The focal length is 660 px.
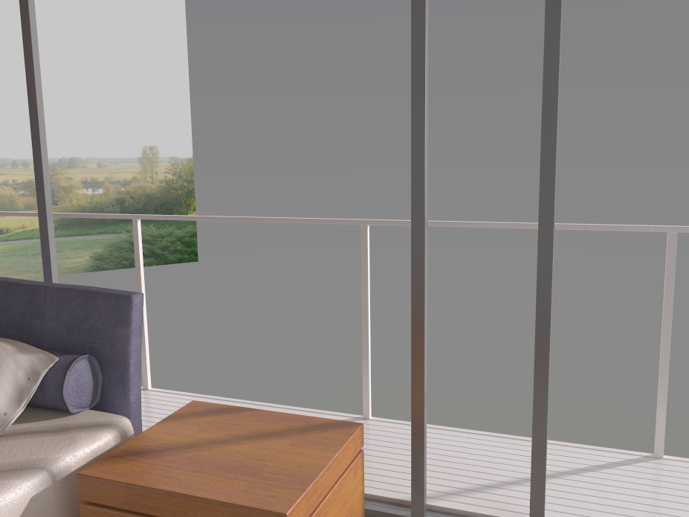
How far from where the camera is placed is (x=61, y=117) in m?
20.5

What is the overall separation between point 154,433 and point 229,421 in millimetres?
229

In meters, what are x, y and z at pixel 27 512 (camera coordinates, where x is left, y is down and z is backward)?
(0.84, 0.67, -1.74)

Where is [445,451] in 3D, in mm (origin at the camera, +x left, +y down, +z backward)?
(-452, 864, -2952)

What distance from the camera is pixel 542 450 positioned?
229cm

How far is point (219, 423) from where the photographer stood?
2.09 metres

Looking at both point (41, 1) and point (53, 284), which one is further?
point (41, 1)

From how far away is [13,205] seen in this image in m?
20.1

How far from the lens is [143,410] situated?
3.49 meters

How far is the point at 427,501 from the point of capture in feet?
8.34

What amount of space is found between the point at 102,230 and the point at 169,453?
21029 mm

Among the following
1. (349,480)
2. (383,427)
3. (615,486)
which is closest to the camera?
(349,480)

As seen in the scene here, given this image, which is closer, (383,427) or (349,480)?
(349,480)

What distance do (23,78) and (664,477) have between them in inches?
838

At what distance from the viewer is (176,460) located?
184 cm

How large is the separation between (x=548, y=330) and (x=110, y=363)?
4.92 ft

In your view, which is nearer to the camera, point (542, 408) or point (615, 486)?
point (542, 408)

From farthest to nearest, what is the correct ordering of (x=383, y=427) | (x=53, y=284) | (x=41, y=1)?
(x=41, y=1)
(x=383, y=427)
(x=53, y=284)

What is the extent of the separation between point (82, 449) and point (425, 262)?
1242 mm

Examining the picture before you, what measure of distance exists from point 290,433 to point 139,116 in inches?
840

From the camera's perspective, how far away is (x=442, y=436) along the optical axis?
311cm

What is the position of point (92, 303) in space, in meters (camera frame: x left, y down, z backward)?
(0.88, 0.16, -2.30)

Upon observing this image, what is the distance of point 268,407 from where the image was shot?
3503 millimetres
